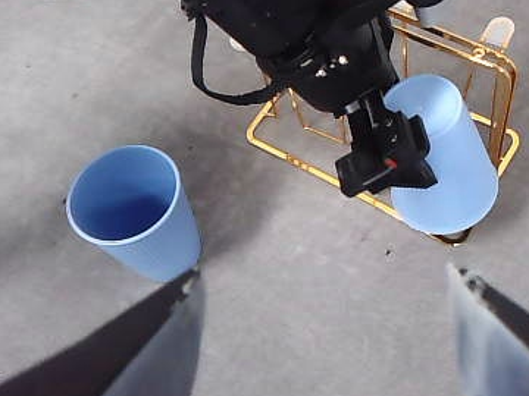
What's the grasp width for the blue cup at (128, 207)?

0.11 m

